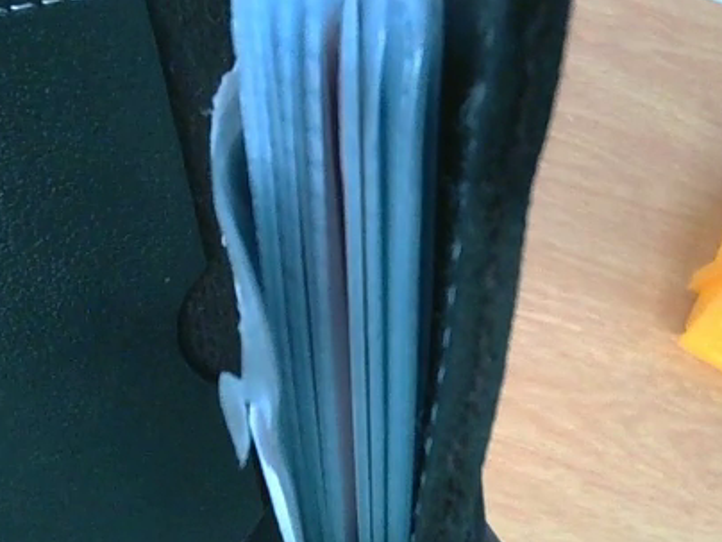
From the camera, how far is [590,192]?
0.489m

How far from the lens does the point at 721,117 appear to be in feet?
1.724

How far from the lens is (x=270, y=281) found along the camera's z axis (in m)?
0.063

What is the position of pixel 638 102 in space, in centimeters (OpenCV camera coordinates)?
(20.6, -12.5, 52.0)

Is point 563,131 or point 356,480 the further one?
point 563,131

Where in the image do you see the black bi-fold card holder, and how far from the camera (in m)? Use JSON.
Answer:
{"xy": [335, 304], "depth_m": 0.062}

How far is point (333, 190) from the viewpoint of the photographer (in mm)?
60

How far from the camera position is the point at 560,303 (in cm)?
45.8

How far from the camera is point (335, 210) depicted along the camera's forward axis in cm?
6.0

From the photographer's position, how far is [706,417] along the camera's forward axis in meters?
0.443

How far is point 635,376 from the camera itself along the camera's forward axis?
1.468 ft

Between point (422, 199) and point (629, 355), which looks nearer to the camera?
point (422, 199)

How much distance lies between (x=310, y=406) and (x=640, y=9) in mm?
579

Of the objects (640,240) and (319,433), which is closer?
(319,433)

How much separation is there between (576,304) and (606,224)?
65mm

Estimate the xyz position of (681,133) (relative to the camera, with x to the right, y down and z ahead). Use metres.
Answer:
(0.237, -0.101, 0.516)

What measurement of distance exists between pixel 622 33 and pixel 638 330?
237 millimetres
